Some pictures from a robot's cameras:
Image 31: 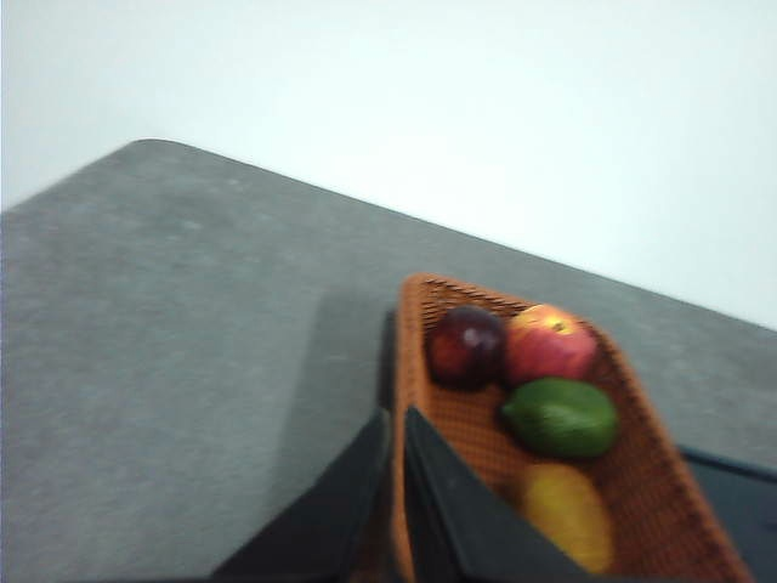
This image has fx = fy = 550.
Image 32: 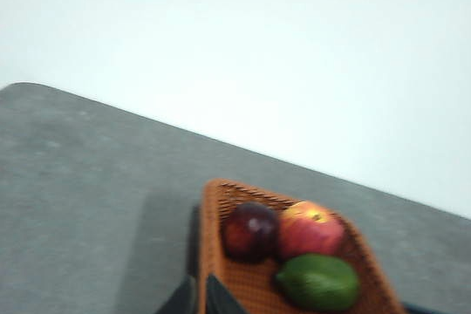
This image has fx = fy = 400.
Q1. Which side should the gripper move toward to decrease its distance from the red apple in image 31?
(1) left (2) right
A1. (2) right

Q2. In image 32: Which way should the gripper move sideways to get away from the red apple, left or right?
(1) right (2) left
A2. (2) left

